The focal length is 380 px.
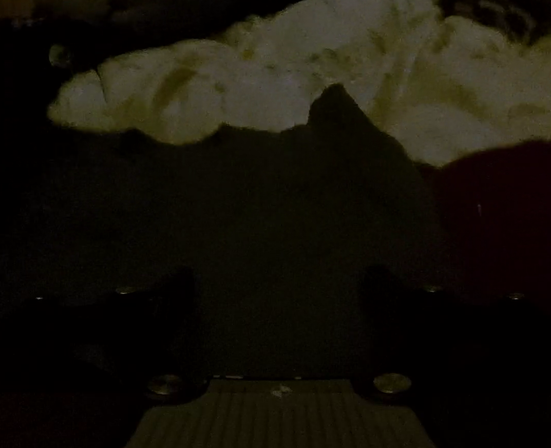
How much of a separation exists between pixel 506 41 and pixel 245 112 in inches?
13.10

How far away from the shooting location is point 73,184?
31.0cm

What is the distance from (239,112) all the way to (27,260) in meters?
0.231

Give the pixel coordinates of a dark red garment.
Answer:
[550, 217]

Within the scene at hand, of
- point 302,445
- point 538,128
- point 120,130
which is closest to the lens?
point 302,445

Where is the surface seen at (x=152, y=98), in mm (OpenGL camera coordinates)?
(-134, 134, -388)

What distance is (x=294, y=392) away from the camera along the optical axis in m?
0.063

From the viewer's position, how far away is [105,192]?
0.295m

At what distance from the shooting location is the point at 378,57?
0.392 metres

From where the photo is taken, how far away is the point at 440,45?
1.308 feet

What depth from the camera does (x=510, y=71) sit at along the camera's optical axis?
1.082 feet

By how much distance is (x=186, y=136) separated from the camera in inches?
13.59

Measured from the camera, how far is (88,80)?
1.451 ft

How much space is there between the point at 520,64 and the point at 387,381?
41.7cm

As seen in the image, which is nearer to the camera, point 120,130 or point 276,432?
point 276,432

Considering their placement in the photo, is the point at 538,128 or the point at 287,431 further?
the point at 538,128

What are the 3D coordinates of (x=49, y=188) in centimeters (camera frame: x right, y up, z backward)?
(-20.7, 2.8, -30.9)

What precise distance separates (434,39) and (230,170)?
0.341 m
